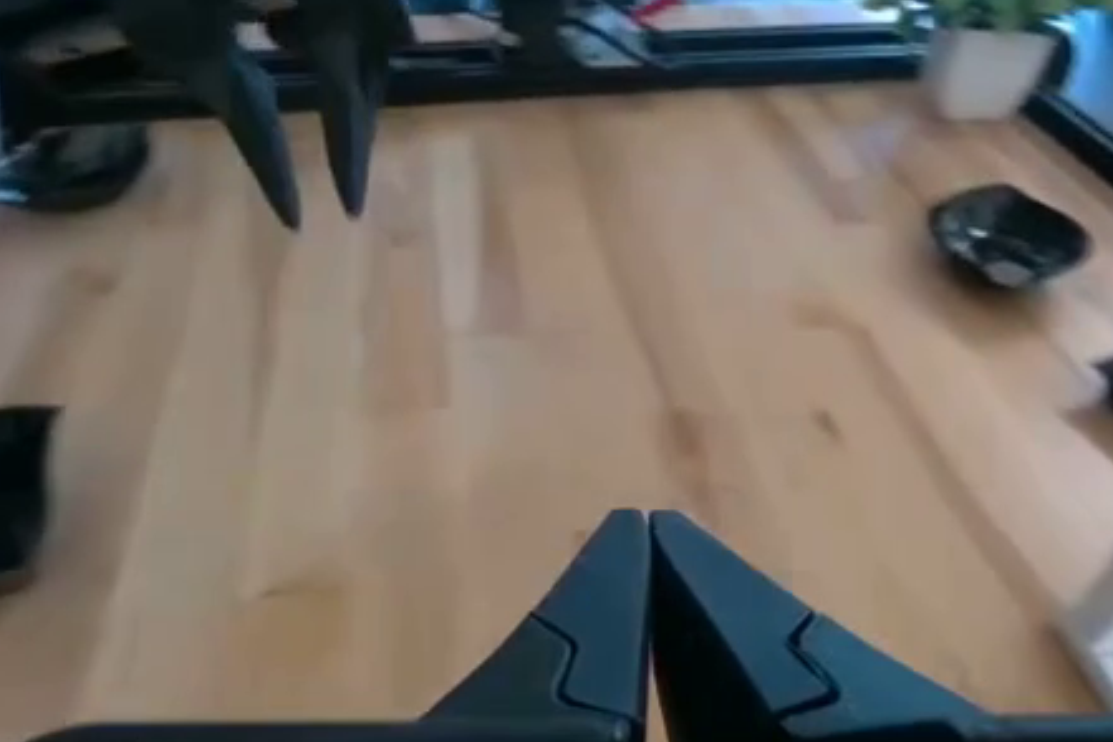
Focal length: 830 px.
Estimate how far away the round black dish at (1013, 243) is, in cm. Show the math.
True span ≈ 7.7 cm
Edge pixels: (938, 207), (1067, 271)
Span in the image = sqrt((1067 - 938)^2 + (271 - 207)^2) = 144 px
Depth = focal length * true span / span in the image = 830 * 7.7 / 144 = 44.4 cm
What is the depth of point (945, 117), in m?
0.61
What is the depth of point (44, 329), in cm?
42.2
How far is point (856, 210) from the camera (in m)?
0.52
